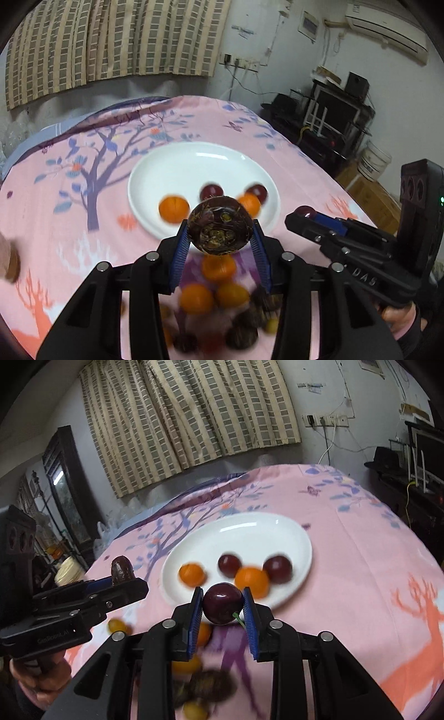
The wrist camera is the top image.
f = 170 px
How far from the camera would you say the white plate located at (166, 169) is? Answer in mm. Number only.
320

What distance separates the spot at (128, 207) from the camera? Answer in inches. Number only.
9.6

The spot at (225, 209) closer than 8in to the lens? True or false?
True

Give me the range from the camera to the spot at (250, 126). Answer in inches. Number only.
22.8

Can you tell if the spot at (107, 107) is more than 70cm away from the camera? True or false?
False

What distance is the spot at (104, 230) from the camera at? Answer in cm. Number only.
20.3

